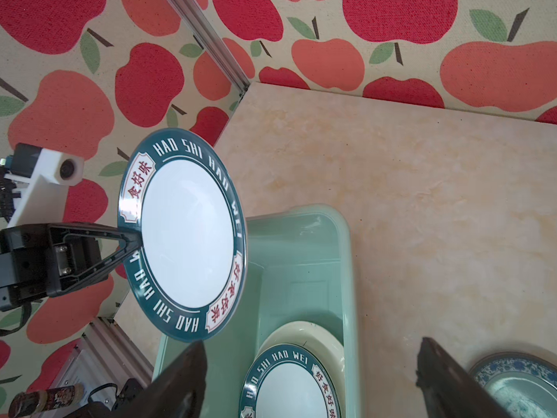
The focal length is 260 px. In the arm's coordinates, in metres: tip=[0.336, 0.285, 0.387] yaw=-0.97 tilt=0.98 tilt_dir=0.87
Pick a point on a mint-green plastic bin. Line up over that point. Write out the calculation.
Mint-green plastic bin: at (300, 272)
Spot straight below the gripper: (394, 350)
Offset right in the image: about -0.158 m
Offset up in the image: about 0.124 m
Image right, in the arm's axes = (cos(yaw), sin(yaw)) = (cos(-0.97), sin(-0.97)) = (0.565, -0.825)
Image up, in the arm's axes = (-sin(yaw), cos(yaw)) = (0.825, 0.565)
Move = offset right * image right + offset up * image up = -0.158 * (0.565, -0.825) + 0.124 * (0.825, 0.565) = (0.013, 0.200) m
New position = tip + move = (0.336, 0.285) + (0.013, 0.200) = (0.349, 0.485) m
Distance to move = sqrt(0.013^2 + 0.200^2) = 0.200 m
Lined up already (within 0.02 m)? 0.200 >= 0.02, so no
